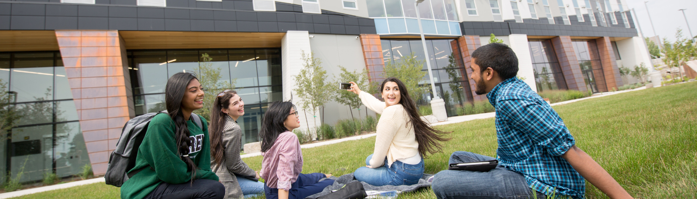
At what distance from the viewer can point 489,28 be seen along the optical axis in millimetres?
21688

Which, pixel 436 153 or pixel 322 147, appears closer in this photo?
pixel 436 153

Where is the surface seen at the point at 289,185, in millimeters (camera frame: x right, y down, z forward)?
(-524, 763, 2619)

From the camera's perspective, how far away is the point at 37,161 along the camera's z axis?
12.8 metres

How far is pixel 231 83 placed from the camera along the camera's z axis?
53.2 feet

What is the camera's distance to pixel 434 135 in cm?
338

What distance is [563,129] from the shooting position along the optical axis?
156 cm

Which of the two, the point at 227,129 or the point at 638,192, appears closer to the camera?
the point at 638,192

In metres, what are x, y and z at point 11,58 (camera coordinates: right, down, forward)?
(-15.34, -1.87, 13.42)

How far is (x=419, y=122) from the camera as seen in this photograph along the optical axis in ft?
10.9

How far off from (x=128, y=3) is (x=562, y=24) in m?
30.4

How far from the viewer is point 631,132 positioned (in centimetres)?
400

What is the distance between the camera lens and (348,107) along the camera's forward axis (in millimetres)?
16719

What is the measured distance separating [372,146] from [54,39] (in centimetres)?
1469

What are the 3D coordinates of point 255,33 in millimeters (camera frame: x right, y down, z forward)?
(-4763, -3392, 15039)

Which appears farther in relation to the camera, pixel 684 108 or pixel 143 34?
pixel 143 34

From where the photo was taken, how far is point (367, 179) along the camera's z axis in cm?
349

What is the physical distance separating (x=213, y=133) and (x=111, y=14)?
13.2 meters

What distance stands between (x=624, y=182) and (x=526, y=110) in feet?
4.58

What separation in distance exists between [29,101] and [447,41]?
919 inches

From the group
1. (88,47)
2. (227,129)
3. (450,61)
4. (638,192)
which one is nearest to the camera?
(638,192)

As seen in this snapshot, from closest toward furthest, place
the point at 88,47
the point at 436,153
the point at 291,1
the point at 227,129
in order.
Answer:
the point at 227,129
the point at 436,153
the point at 88,47
the point at 291,1

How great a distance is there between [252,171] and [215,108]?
0.97 m
